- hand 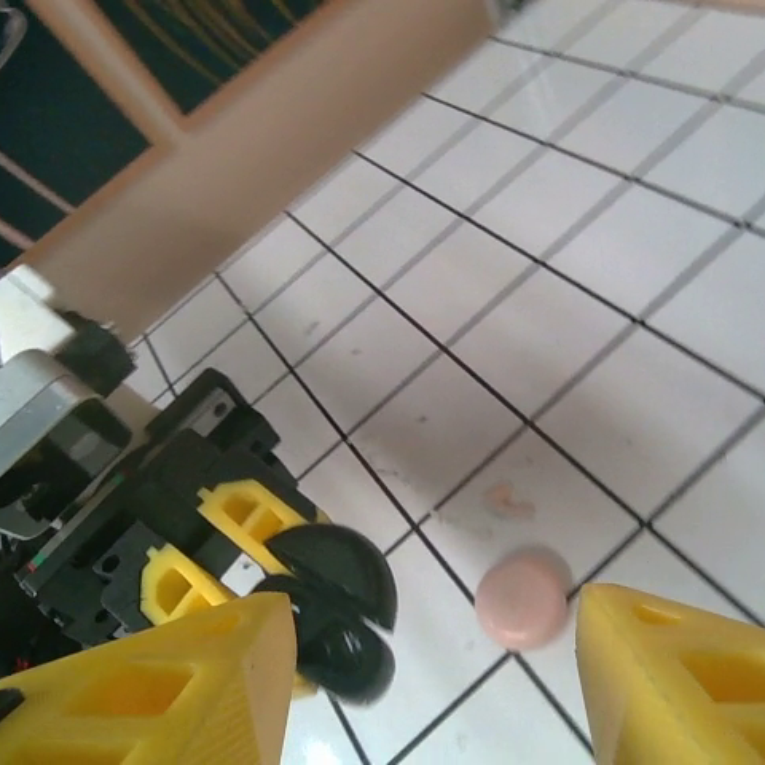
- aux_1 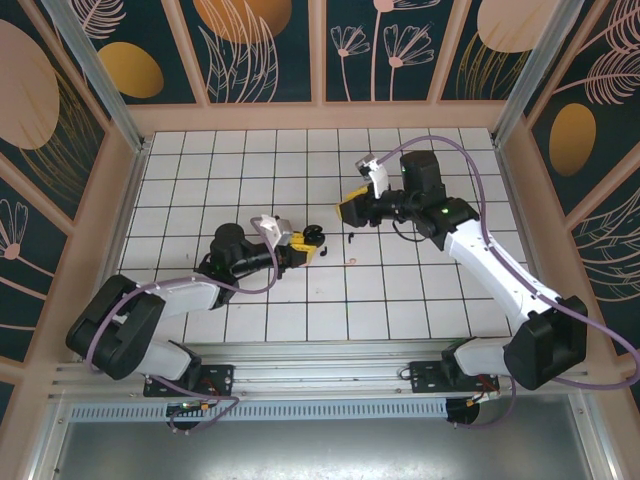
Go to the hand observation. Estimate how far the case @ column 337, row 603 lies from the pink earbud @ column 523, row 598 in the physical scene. Just about 18.6 cm.
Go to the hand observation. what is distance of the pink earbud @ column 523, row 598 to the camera I'd estimate 33.4 cm.
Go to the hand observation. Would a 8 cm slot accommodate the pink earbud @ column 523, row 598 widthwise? yes
